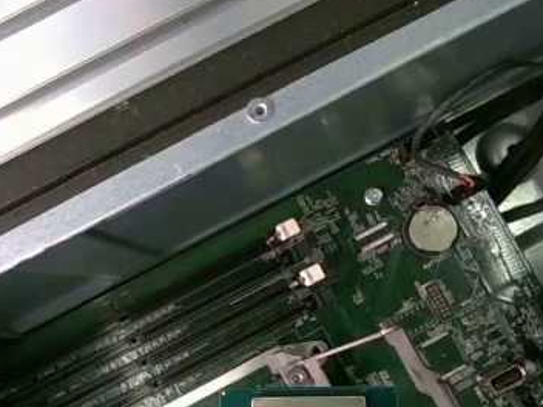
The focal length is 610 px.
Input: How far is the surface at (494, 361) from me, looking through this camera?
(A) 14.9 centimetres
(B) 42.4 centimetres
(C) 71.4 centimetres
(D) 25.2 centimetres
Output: D
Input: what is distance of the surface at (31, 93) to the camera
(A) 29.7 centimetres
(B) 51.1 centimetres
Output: A
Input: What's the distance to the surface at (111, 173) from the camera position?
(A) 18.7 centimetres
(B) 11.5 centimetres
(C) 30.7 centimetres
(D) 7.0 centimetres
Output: B
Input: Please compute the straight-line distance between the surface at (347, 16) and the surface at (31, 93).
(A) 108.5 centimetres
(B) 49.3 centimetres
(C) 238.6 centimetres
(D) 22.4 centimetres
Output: D
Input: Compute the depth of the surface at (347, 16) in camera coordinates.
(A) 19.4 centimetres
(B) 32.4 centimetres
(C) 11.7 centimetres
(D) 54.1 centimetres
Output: C
